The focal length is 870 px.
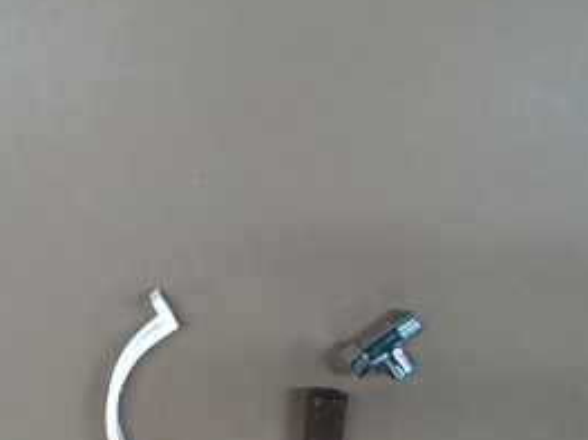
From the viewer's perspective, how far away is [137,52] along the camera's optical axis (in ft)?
1.95

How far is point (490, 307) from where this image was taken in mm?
654

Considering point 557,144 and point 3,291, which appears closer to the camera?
point 3,291

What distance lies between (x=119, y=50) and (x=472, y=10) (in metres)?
0.24

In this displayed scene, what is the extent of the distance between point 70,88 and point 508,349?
370mm

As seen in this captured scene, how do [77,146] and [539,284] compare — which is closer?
[77,146]

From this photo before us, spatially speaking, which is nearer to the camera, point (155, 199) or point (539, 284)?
point (155, 199)

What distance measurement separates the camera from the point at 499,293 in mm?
654

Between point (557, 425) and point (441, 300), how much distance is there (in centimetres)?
13.5

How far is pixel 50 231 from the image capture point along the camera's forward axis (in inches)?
23.52

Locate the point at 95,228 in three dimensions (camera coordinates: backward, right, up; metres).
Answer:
(-0.602, -0.141, -0.007)

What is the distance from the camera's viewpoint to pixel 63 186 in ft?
1.95

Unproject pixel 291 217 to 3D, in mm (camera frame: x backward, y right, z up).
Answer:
(-624, -3, 1)

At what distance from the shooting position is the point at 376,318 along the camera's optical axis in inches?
25.27

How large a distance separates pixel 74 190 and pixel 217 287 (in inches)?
4.83

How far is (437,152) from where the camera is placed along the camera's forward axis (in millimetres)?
635

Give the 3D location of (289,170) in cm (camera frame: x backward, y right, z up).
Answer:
(-62.0, -0.5, 3.4)

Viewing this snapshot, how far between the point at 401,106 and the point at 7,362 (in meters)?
0.34

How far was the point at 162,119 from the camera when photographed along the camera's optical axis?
601 millimetres

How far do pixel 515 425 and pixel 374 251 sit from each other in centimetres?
17.4

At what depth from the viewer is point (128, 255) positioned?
0.61 metres
